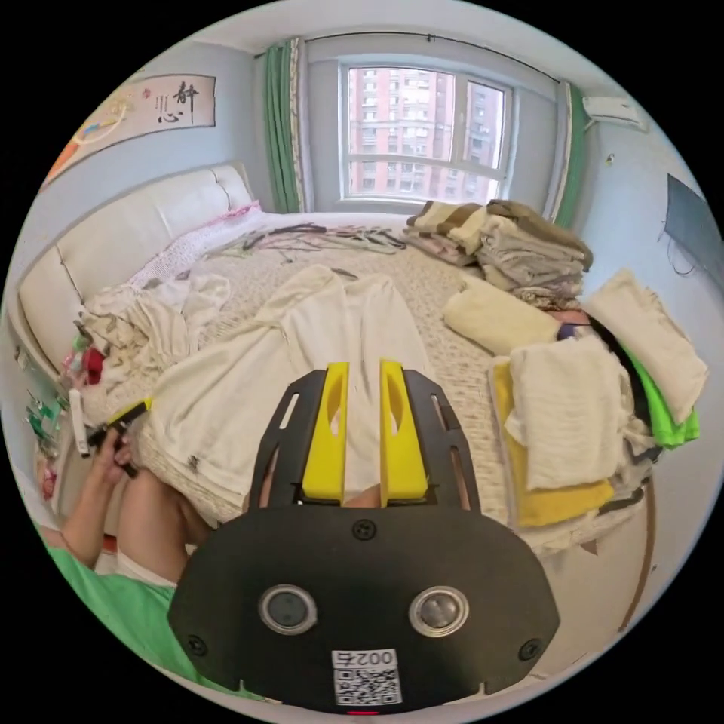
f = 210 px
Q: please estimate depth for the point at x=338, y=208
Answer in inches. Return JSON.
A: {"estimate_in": 82.0}
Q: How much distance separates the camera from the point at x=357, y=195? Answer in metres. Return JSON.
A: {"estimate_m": 2.075}
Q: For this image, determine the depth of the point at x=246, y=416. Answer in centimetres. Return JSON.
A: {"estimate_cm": 36.2}
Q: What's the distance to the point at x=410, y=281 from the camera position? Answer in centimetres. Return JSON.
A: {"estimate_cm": 69.8}
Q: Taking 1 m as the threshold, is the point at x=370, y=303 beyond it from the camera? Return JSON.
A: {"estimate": false}
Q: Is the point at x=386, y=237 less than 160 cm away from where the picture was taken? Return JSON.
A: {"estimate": true}
